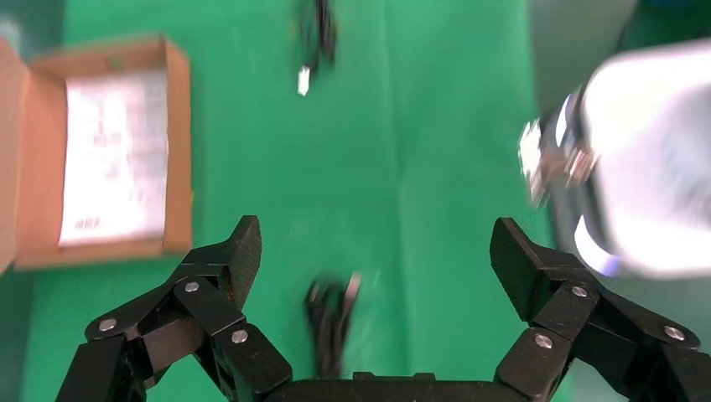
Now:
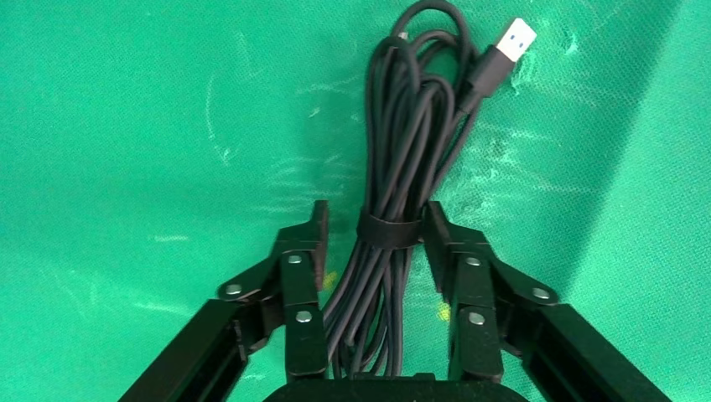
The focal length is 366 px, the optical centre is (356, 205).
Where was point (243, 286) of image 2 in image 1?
on the gripper
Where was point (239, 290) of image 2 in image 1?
on the gripper
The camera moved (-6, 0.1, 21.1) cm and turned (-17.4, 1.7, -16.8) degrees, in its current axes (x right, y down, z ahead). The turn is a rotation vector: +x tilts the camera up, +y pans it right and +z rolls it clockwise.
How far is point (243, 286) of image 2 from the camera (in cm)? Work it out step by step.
In image 1: it moves with the camera, so can't triangulate
Estimated depth ≈ 10.8 cm
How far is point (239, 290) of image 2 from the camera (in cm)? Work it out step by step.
In image 1: it moves with the camera, so can't triangulate
Estimated depth ≈ 10.6 cm
